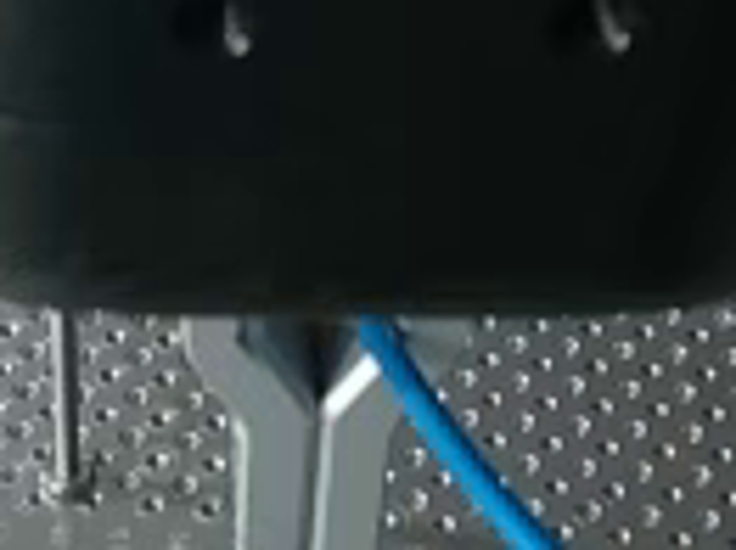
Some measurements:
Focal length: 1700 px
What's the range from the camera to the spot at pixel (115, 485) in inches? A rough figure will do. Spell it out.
Twenty-three inches.

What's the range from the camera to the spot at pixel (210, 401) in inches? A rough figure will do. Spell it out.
Twenty-four inches.

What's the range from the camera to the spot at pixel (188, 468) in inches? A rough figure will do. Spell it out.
Twenty-three inches.

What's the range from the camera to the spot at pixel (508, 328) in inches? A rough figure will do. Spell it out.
Twenty-six inches.

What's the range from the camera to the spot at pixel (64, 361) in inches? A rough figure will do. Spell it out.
Twenty-two inches.

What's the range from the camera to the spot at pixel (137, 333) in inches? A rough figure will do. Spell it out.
Twenty-five inches.

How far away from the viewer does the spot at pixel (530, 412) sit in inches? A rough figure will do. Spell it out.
Twenty-five inches.

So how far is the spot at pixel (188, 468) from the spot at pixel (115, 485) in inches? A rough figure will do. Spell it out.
One inch.

